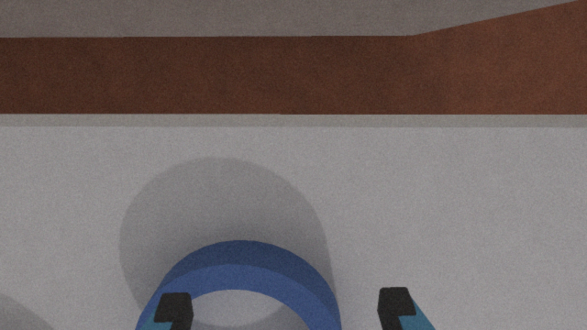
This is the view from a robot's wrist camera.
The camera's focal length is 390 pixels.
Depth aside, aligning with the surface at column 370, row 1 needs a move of 7.7 centimeters right and 5.7 centimeters up.
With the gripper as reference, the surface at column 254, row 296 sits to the left.
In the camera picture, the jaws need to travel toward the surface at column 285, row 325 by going down.
